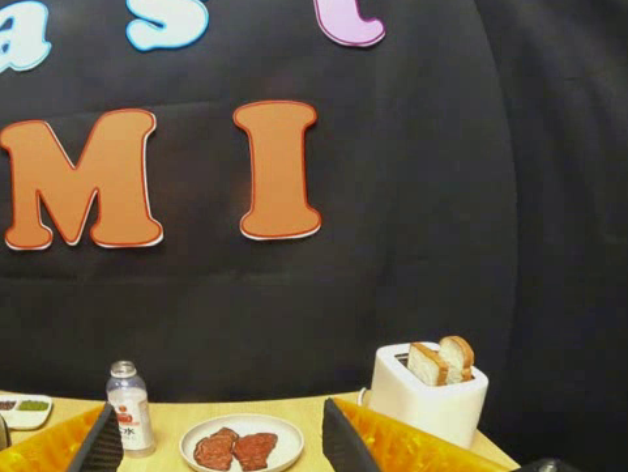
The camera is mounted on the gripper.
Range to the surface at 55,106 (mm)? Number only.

707

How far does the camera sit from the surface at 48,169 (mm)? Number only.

708

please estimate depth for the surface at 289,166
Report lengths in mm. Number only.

816

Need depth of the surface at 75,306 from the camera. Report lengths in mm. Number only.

757

